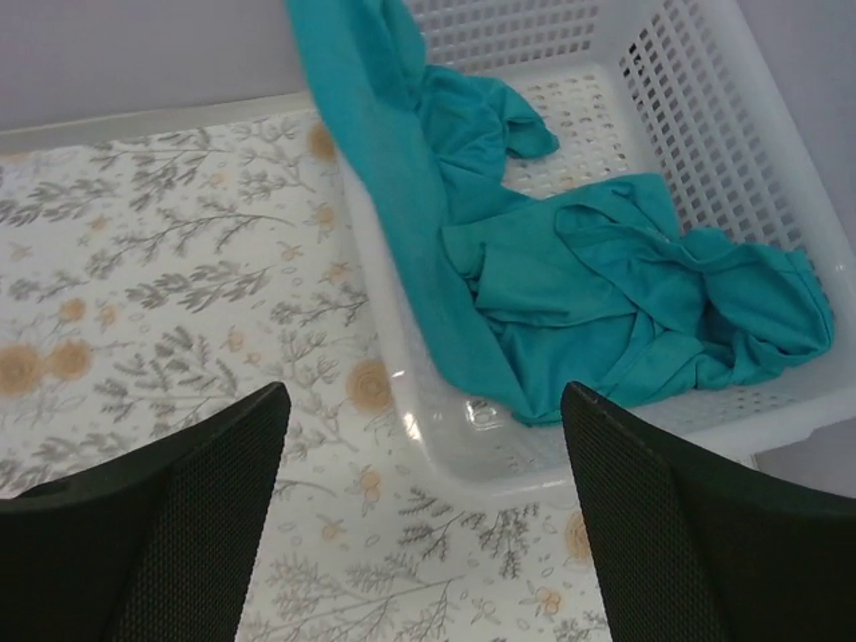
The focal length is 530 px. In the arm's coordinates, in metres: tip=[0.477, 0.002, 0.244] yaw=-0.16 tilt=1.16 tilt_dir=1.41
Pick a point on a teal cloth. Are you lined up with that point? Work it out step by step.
Teal cloth: at (575, 286)
Going straight down, the gripper lands at: (425, 432)
Gap right in the image ≈ 0.100 m
Gap up in the image ≈ 0.102 m
Image right, in the arm's axes = (cos(yaw), sin(yaw)) = (cos(-0.16), sin(-0.16)) = (0.987, -0.159)
Image up, in the arm's axes = (-sin(yaw), cos(yaw)) = (0.159, 0.987)
Move = gap right × image right + gap up × image up = 0.100 × (0.987, -0.159) + 0.102 × (0.159, 0.987) = (0.115, 0.085) m
New position = tip + move = (0.477, 0.002) + (0.115, 0.085) = (0.592, 0.087) m
Distance to move = √(0.115² + 0.085²) = 0.143 m
Lined up (within 0.02 m)? 0.143 ≥ 0.02, so no
